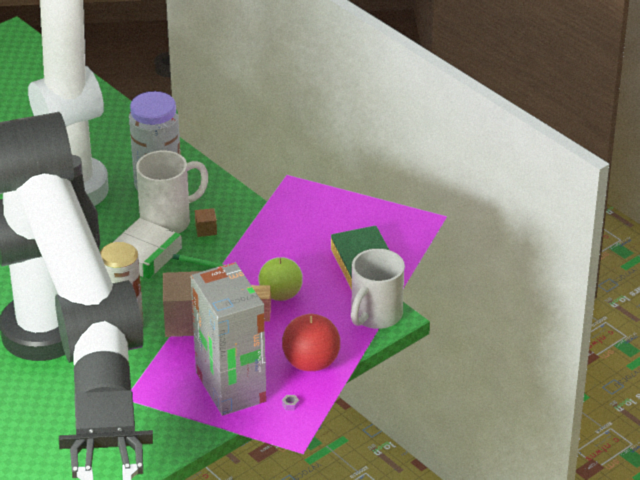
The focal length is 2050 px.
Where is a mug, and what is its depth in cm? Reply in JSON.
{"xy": [377, 288], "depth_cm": 278.8}
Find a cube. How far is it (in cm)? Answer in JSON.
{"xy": [205, 222], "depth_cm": 297.7}
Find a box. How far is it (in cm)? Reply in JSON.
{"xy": [151, 245], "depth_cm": 293.6}
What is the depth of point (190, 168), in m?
2.983
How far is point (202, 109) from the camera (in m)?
3.747
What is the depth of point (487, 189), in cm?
316.4
